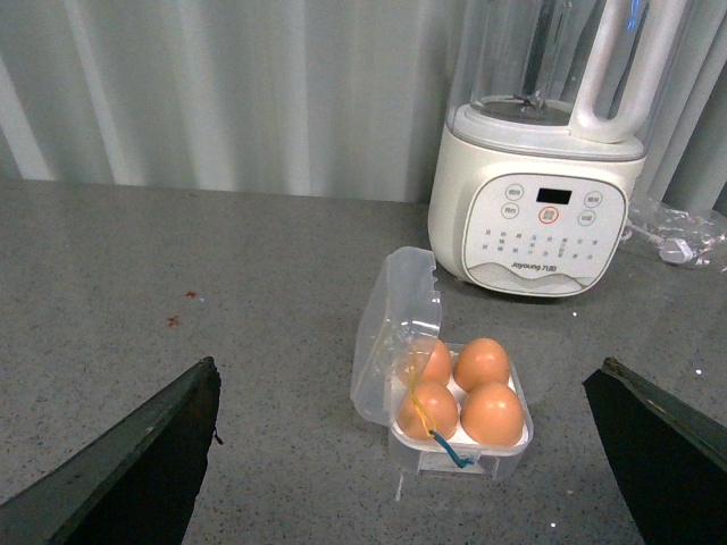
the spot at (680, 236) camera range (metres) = 0.61
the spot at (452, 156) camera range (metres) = 0.47
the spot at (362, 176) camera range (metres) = 0.72
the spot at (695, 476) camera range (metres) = 0.07
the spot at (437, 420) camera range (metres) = 0.30
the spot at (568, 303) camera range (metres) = 0.51
